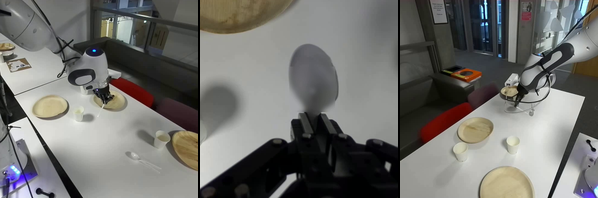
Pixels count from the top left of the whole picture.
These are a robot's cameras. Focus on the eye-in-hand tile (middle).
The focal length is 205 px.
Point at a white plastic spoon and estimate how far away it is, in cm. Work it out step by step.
Position in the image: (312, 77)
Opposite edges: (292, 90), (334, 66)
Size in pixels = √((334 - 292)² + (90 - 66)²) = 48 px
Real size ≈ 4.0 cm
Distance = focal length · real size / size in pixels = 205 · 4.0 / 48 = 17.1 cm
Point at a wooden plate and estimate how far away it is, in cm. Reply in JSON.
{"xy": [227, 14], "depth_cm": 36.2}
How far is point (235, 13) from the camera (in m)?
0.362
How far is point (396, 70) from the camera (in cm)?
38.1
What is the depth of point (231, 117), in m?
0.374
